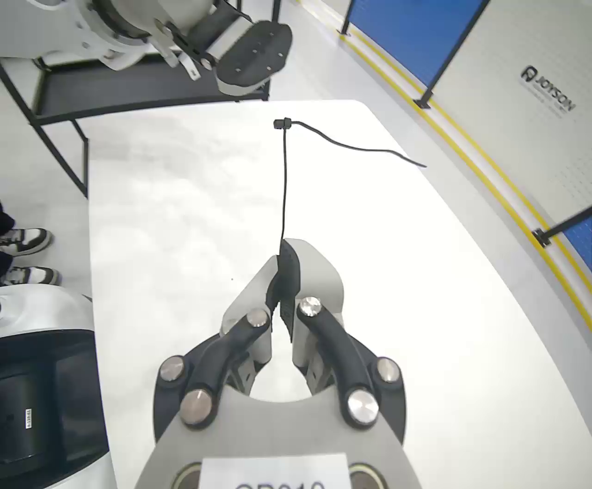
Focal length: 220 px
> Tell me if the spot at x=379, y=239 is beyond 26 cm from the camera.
Yes
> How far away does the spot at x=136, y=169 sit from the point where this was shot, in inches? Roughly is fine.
13 in
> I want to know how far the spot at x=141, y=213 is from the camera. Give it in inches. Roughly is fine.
12 in
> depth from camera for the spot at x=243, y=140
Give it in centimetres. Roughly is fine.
39 cm
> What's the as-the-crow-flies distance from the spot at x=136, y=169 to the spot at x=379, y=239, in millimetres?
379 mm
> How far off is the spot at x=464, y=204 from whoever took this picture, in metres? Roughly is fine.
1.18 m
